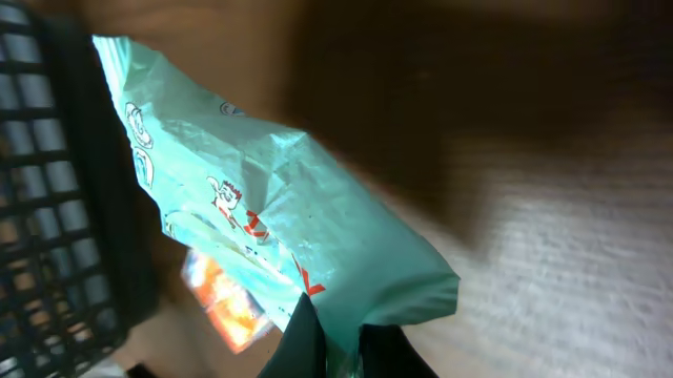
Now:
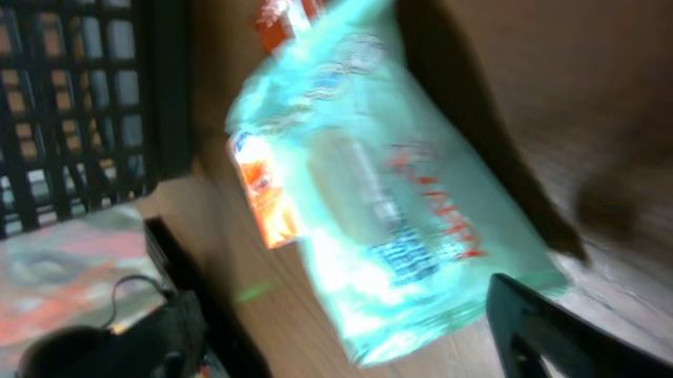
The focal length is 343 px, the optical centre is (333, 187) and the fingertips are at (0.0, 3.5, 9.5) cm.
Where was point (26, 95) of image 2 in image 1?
out of view
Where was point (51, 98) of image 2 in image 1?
[8, 282]
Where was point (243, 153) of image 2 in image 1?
[195, 277]
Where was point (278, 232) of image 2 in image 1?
[241, 335]
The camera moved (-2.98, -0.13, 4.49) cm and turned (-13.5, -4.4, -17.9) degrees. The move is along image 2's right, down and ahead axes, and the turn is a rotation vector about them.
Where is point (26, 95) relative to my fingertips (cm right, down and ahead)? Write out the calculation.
Same point in image 1: out of view, so can't triangulate
Depth by eye: about 22.9 cm
Right of the camera: about -20.8 cm
Down from the camera: about -6.3 cm
From the fingertips = (right, down, depth) - fingertips = (-20.8, -6.3, 22.9) - (0.0, 3.5, 9.5) = (-20.8, -9.8, 13.4) cm
If I closed now, would that point be between the fingertips? no
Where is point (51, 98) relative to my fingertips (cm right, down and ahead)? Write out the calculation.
Same point in image 1: (8, 282)
Lens distortion: small, but the point shifts too little to triangulate reliably
Depth by eye: about 23.9 cm
Right of the camera: about -20.0 cm
Down from the camera: about -6.3 cm
From the fingertips = (right, down, depth) - fingertips = (-20.0, -6.3, 23.9) - (0.0, 3.5, 9.5) = (-20.0, -9.8, 14.4) cm
If I closed now, would that point be between the fingertips? no
